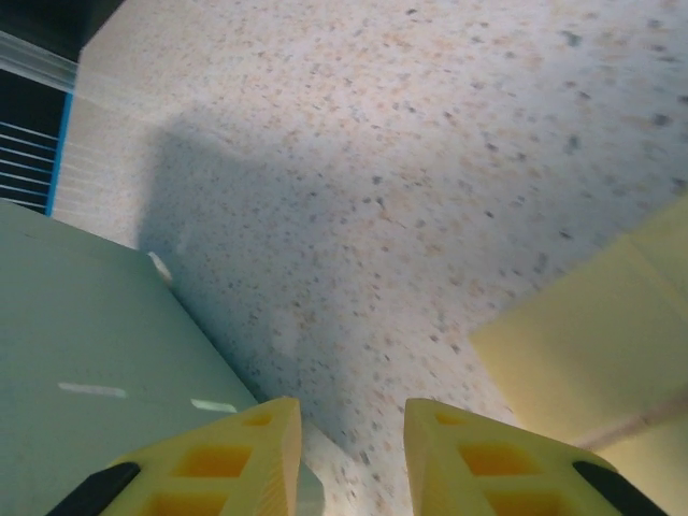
Along the viewing direction, how far away is the yellow sheet at 602,324 (cm)? Return JSON.

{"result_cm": 10.5}

What's the depth of the green sheet at 87,356 in this frame (cm)? Return JSON.

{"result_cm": 15.4}

Quick one: depth of pixel 426,215 (cm)? Return JSON.

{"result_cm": 15.0}

From where this photo was taken, how far away is pixel 176,391 (cm)? Return JSON.

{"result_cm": 16.5}

What depth does the camera see pixel 568,307 at (cm)? Return JSON.

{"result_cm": 11.2}

Which is farther from the spot the photo was taken from, pixel 614,149 or pixel 375,30? Return JSON.

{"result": "pixel 375,30"}

Quick one: depth of pixel 475,479 (cm)? Return JSON.

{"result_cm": 5.9}

From where this photo was taken, how far away is pixel 364,18 (cm)? Return JSON.

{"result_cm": 18.8}

